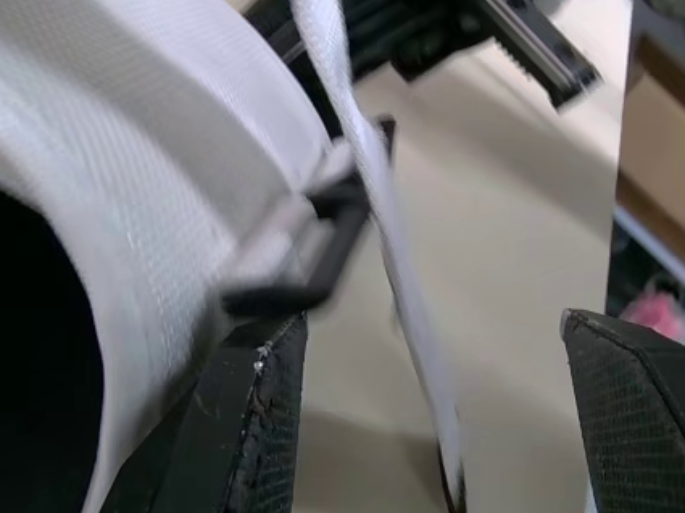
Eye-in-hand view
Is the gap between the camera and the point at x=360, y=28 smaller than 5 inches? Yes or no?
No.

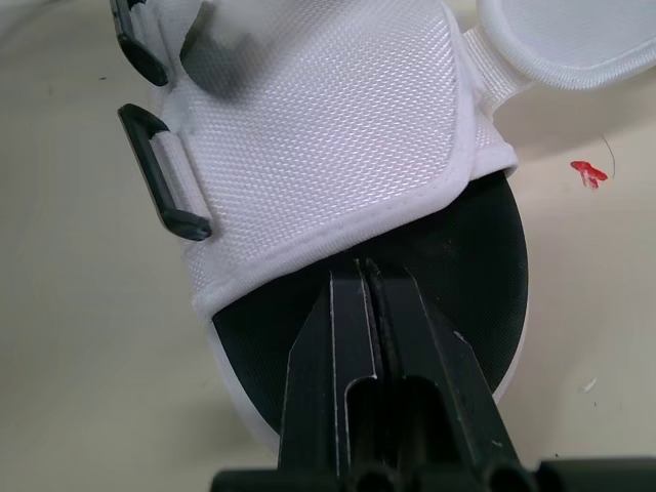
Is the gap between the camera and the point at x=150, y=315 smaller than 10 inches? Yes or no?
Yes.

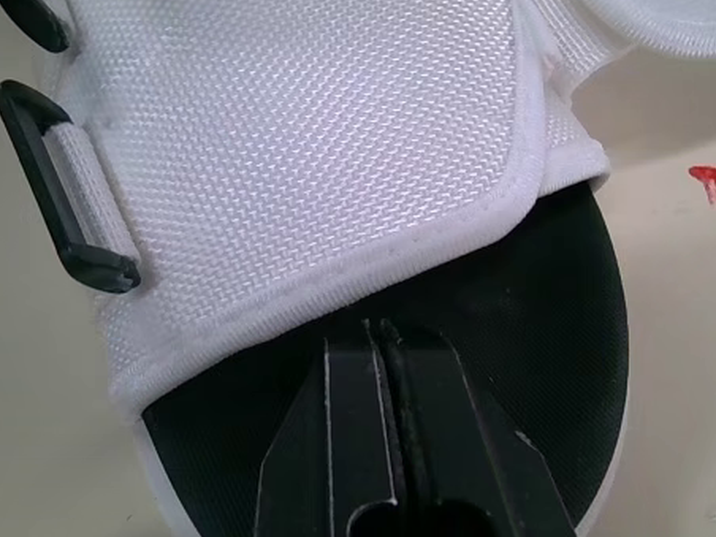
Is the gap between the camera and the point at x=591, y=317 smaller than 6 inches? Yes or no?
Yes.

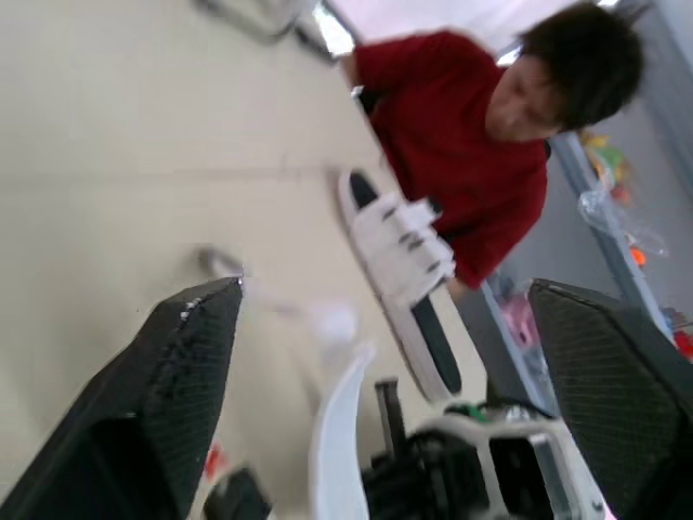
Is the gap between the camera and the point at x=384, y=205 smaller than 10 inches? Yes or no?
No.

